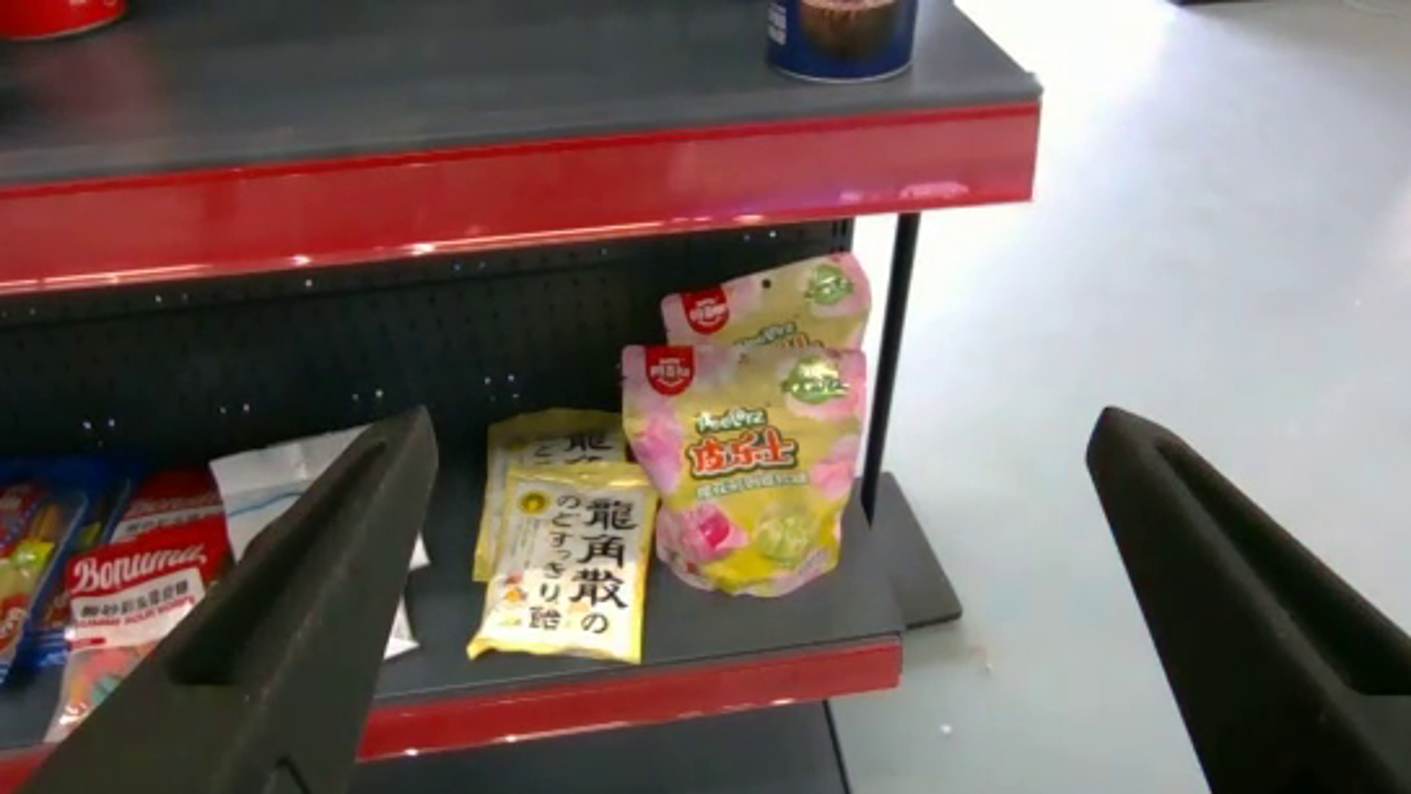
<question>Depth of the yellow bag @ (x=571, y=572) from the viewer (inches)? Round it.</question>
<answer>Around 27 inches</answer>
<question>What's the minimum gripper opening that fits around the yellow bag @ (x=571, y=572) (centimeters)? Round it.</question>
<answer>Around 12 centimeters</answer>
